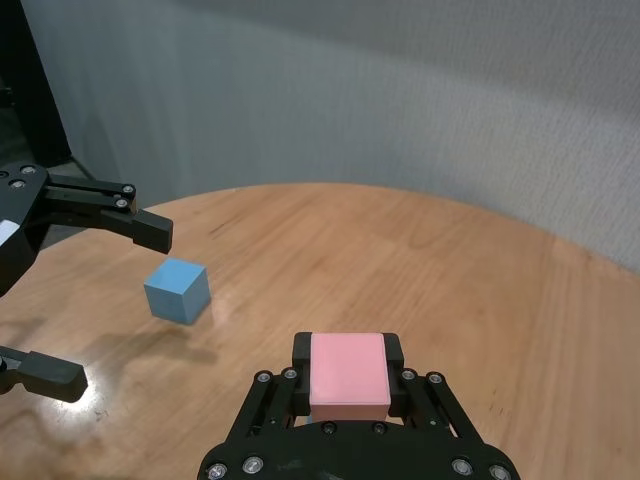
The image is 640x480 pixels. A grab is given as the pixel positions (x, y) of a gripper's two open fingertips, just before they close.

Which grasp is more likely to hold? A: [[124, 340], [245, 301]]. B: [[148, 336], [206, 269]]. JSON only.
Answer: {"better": "B", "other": "slips"}

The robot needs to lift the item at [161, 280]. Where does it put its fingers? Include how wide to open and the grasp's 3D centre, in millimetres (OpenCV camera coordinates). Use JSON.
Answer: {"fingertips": [[118, 313], [233, 278]], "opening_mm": 81, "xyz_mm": [-101, 38, 283]}

